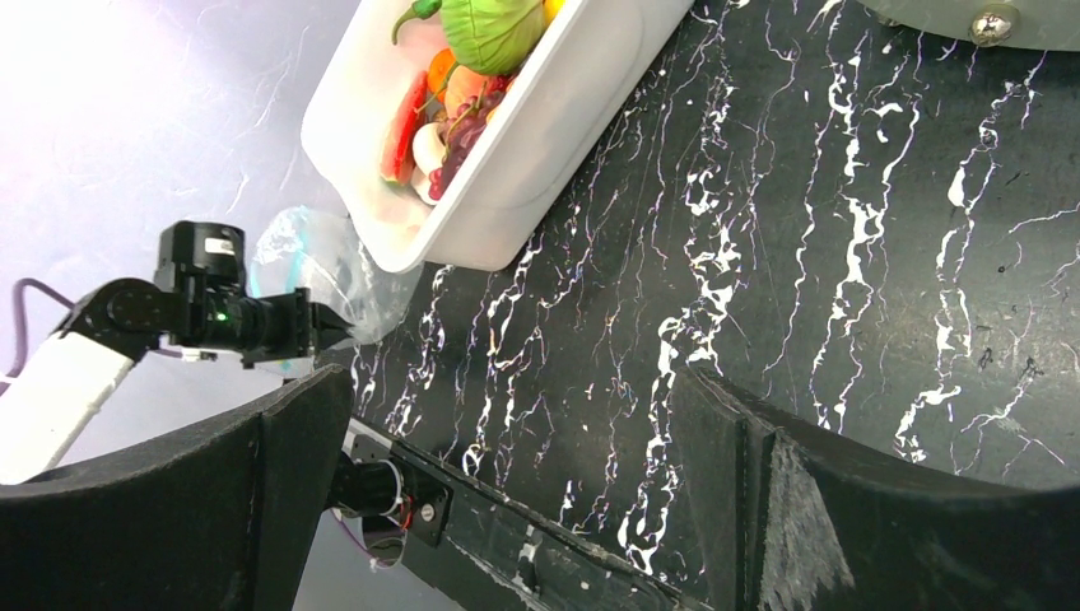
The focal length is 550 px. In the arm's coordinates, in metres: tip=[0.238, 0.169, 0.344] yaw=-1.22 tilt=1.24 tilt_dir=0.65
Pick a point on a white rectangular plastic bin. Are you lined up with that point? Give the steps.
White rectangular plastic bin: at (605, 37)
Where the gripper would land if lowered straight down: (820, 417)
Offset right in the image ~ -0.102 m
Offset up in the image ~ 0.313 m
Image right, in the arm's axes = (cos(yaw), sin(yaw)) = (cos(-1.22), sin(-1.22)) = (0.344, -0.939)
Image up, in the arm's axes = (-sin(yaw), cos(yaw)) = (0.939, 0.344)
Move = offset right * image right + offset up * image up = -0.102 * (0.344, -0.939) + 0.313 * (0.939, 0.344) = (0.259, 0.203) m
New position = tip + move = (0.238, 0.169) + (0.259, 0.203) = (0.497, 0.372) m
Distance to move = sqrt(0.259**2 + 0.203**2) = 0.329 m
Lined up (within 0.02 m)? 0.329 >= 0.02, so no
